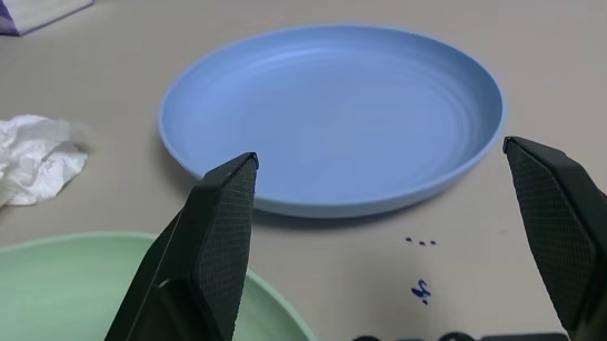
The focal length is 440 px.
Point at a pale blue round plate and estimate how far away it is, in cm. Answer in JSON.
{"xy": [331, 117], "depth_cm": 26.4}
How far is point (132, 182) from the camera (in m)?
0.22
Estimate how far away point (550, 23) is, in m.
0.40
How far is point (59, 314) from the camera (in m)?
0.16
